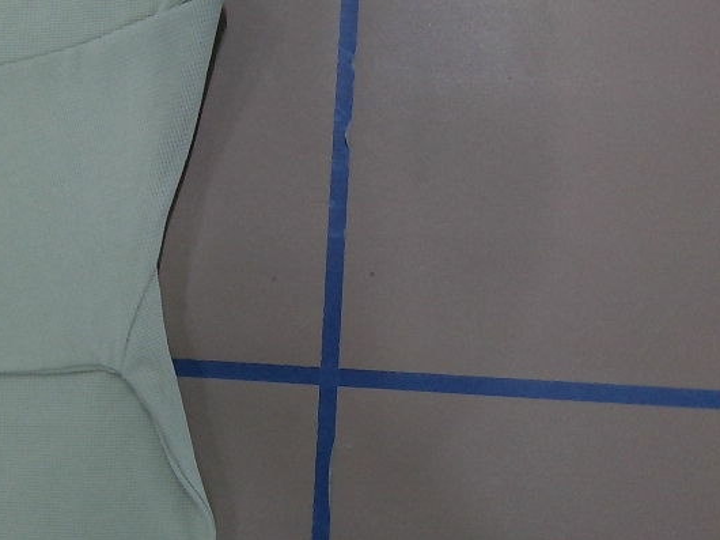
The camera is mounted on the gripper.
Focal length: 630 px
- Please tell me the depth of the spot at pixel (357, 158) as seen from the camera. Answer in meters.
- About 0.347 meters
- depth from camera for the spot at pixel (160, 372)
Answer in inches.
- About 13.3 inches
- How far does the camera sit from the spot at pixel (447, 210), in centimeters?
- About 34.5 centimeters
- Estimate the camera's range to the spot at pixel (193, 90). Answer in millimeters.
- About 346 millimeters
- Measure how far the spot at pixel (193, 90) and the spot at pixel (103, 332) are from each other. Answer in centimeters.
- About 14.4 centimeters
